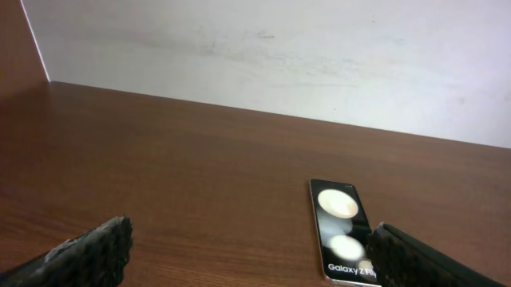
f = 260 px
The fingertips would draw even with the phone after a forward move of 177 mm.
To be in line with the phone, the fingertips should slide 111 mm right.
